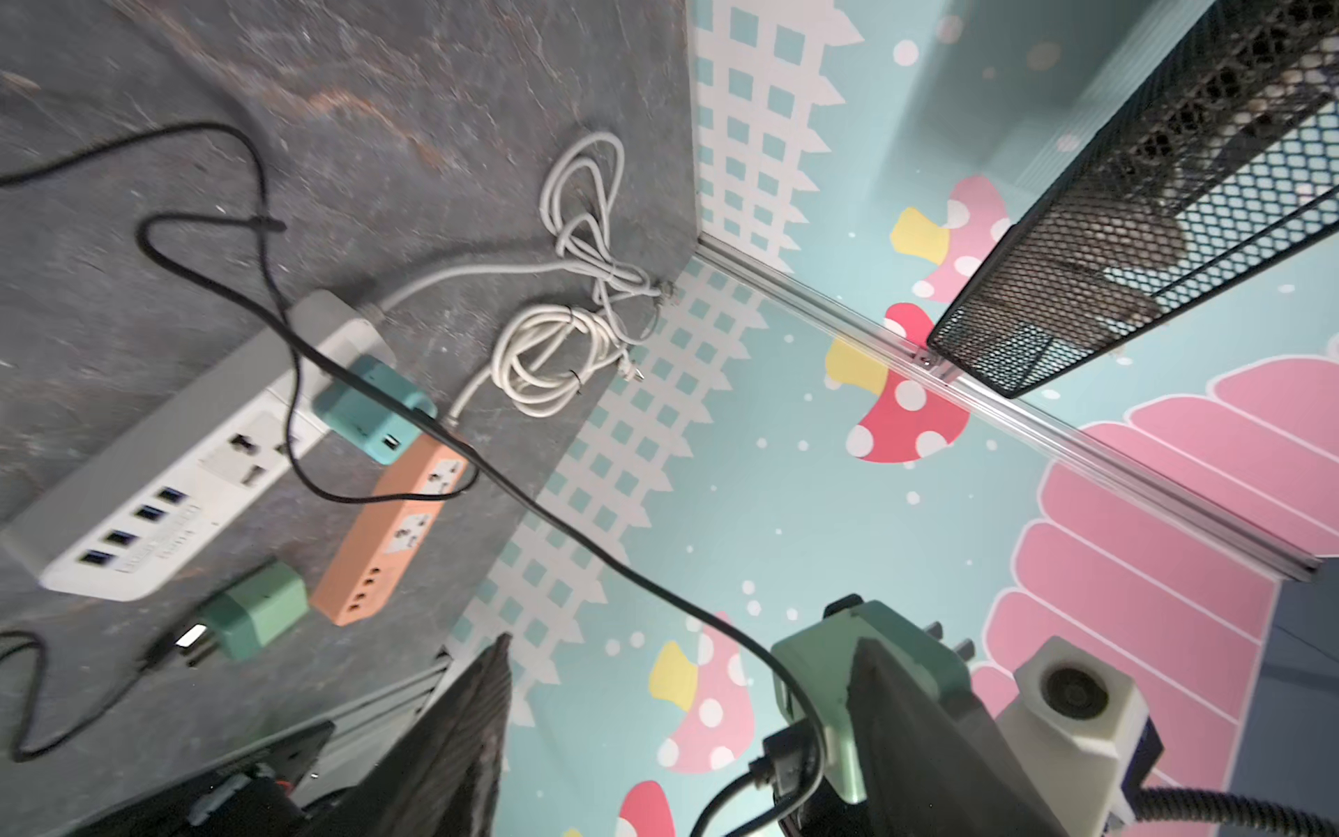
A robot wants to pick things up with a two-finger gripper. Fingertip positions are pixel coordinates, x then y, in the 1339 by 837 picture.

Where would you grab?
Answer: [[168, 671], [303, 566]]

